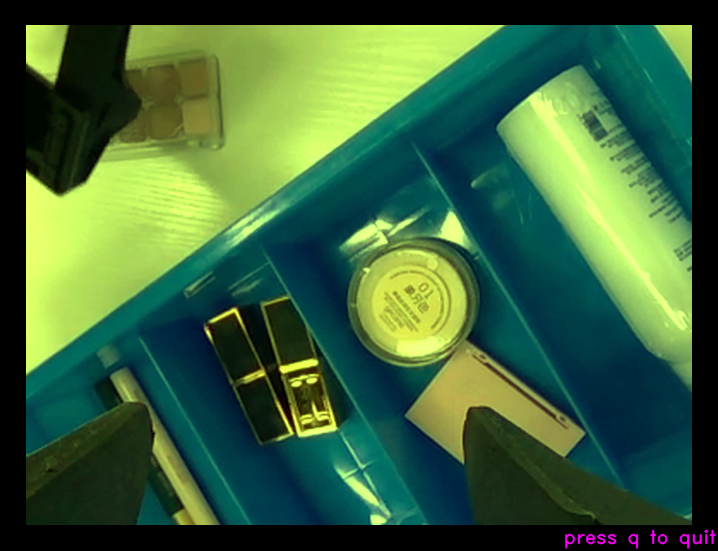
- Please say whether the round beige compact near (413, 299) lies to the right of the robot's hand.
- yes
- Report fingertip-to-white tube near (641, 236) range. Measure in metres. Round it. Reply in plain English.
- It measures 0.19 m.
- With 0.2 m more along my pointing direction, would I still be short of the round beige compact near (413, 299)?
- no
